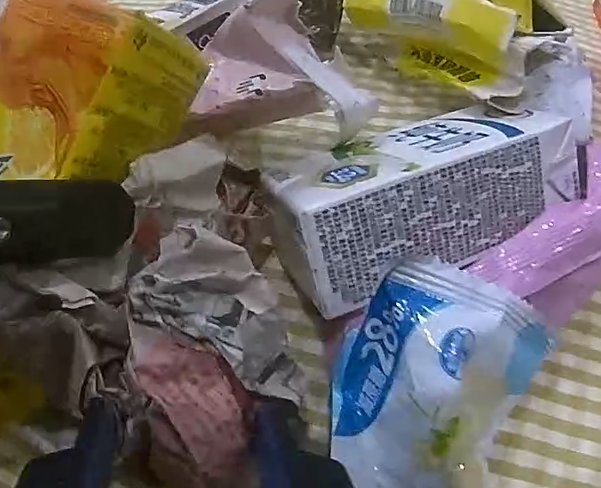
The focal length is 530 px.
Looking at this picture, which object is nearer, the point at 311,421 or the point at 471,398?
the point at 471,398

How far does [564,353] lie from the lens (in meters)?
0.180

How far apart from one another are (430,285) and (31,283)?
4.29 inches

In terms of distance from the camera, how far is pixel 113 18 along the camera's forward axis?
0.375 feet

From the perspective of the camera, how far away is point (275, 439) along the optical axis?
0.103 metres

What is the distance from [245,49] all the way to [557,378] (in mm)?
161

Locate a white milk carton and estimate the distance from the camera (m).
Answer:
(438,197), 0.164 m

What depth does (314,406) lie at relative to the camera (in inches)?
7.01

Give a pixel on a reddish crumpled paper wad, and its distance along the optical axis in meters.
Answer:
(189,394), 0.118 meters

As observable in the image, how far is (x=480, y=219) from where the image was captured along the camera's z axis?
16.9 centimetres

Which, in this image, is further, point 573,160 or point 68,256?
point 573,160

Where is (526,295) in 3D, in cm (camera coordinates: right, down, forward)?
(7.0, 1.4, 15.1)

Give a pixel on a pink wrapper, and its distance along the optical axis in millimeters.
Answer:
(584, 231), 155 millimeters

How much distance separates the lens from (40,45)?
0.400 feet

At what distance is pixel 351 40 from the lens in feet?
0.982

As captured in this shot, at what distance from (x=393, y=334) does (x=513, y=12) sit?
0.127 m

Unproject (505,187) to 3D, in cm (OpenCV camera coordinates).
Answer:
(6.9, -1.9, 16.7)

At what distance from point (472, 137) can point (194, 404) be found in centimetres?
12.8

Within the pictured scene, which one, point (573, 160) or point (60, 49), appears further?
point (573, 160)

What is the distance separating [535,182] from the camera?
169mm

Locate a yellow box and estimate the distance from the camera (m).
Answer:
[429,17], 0.207 m
